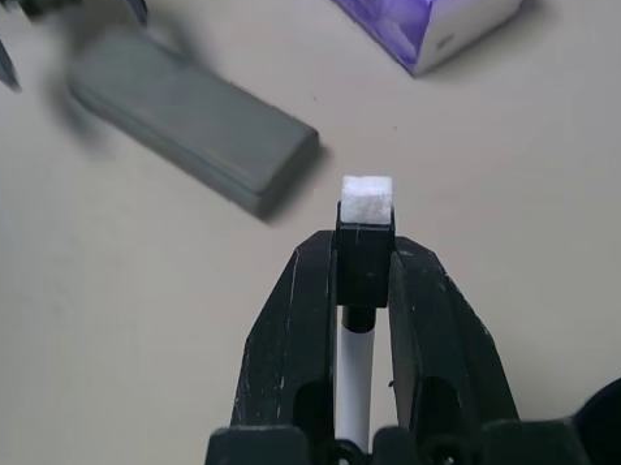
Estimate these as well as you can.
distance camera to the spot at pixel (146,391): 25.8 cm
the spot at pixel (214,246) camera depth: 28.7 cm
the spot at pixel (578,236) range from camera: 28.1 cm
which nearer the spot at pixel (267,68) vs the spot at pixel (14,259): the spot at pixel (14,259)
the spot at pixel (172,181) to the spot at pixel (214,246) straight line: 5.0 cm
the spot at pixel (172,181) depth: 30.4 cm
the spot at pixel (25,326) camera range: 27.2 cm
